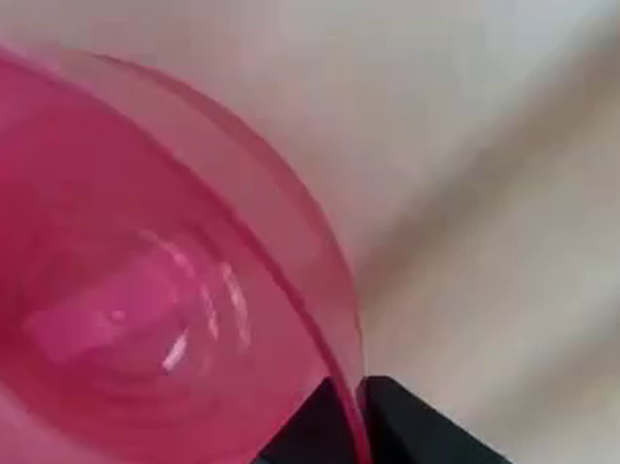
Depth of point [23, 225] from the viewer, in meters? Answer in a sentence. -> Along the camera's viewing axis, point [23, 225] is 0.139 meters out.
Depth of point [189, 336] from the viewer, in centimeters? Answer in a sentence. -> The range from the camera to point [189, 336] is 14.6 centimeters.
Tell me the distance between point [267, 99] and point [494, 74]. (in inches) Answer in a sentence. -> Point [267, 99] and point [494, 74] sit about 1.7 inches from each other.
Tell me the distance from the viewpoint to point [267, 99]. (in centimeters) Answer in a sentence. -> The z-distance from the camera to point [267, 99] is 13.0 centimeters.
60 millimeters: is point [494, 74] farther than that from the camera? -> Yes.
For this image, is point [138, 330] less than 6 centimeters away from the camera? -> No.
